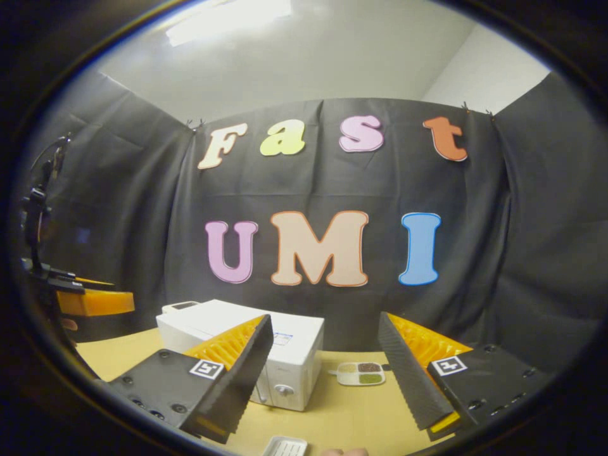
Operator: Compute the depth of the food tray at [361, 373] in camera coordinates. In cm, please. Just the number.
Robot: 48.0
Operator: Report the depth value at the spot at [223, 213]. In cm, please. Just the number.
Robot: 87.2
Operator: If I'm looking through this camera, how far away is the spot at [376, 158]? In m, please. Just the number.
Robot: 0.729
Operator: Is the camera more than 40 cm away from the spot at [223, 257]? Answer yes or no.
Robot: Yes
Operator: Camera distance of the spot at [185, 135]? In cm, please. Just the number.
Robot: 106.6
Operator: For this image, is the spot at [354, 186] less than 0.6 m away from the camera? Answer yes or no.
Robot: No
